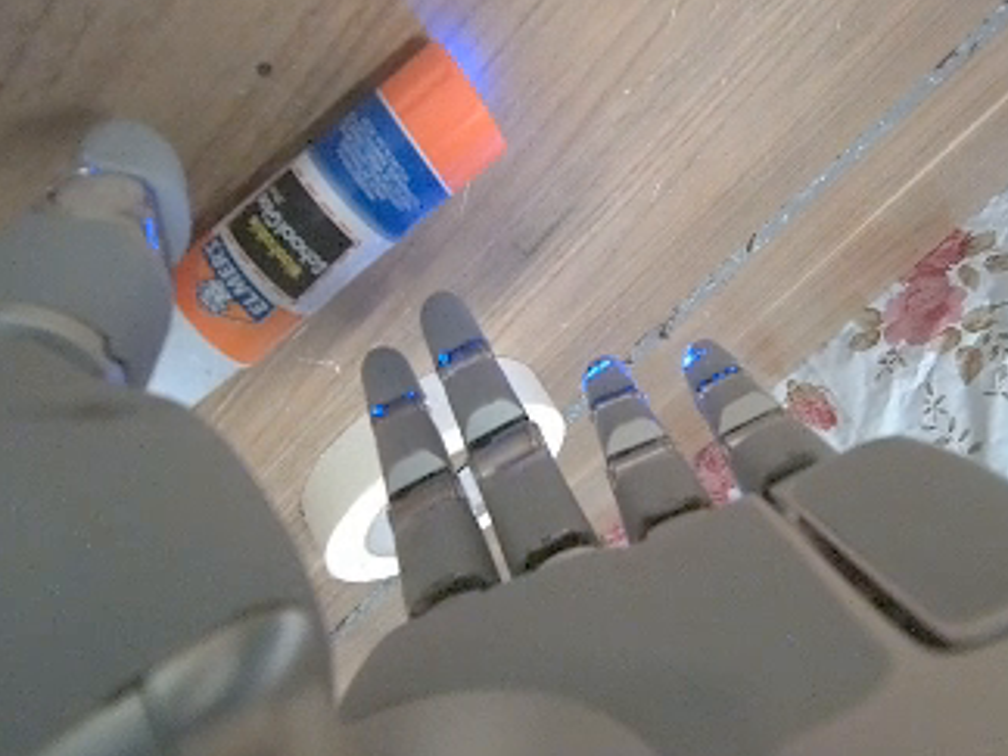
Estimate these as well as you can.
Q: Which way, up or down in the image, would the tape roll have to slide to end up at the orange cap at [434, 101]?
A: up
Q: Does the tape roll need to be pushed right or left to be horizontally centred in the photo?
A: right
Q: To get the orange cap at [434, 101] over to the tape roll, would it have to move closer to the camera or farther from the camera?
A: farther
